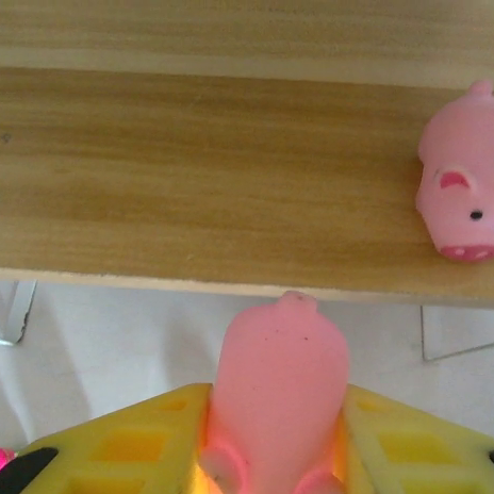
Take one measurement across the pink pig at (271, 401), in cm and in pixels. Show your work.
Actual span ≈ 2.5 cm
Edges: (210, 398), (341, 405)
Apparent span = √((341 - 210)² + (405 - 398)²) = 131 px
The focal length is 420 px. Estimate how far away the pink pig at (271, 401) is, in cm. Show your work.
Depth = focal length · actual span / apparent span = 420 · 2.5 / 131 = 8.0 cm
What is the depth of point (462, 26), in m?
0.159
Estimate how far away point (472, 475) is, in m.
0.057
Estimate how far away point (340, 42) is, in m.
0.157
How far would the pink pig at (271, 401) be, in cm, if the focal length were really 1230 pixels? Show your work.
Depth = focal length · actual span / apparent span = 1230 · 2.5 / 131 = 23.5 cm
